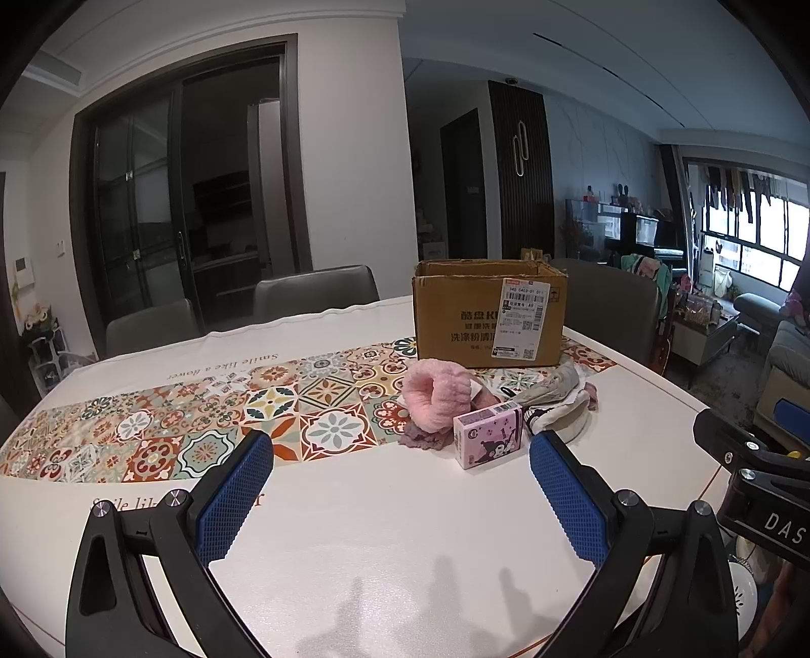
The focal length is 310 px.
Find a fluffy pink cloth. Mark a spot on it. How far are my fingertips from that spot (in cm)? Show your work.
Where the fingertips would meet: at (400, 425), depth ≈ 13.1 cm
Fluffy pink cloth: at (434, 387), depth ≈ 31.1 cm
Ahead = object depth - fingertip depth = 31.1 - 13.1 = 18.0 cm
Right of the fingertips ≈ 3.4 cm
Down from the fingertips ≈ 0.8 cm
Total distance = √(ahead² + right² + down²) = √(18.0² + 3.4² + 0.8²) = 18.3 cm
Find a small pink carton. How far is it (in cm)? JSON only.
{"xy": [485, 435], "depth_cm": 28.7}
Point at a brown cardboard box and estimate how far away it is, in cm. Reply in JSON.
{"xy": [456, 295], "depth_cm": 43.7}
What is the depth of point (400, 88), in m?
1.301
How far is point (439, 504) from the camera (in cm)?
26.1
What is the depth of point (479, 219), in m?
3.004
